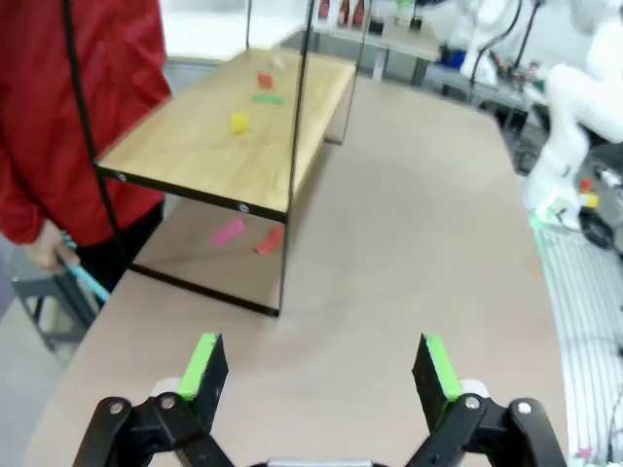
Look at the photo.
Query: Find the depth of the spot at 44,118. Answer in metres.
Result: 0.371 metres or so.
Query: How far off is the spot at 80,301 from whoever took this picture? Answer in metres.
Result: The spot at 80,301 sits about 0.983 metres away.
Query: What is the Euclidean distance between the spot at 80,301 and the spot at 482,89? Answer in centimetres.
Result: Close to 204.8 centimetres.
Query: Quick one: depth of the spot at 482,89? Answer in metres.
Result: 1.617 metres or so.
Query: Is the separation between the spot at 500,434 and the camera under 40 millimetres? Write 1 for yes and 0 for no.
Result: 0
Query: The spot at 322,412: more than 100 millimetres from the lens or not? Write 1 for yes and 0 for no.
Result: 1
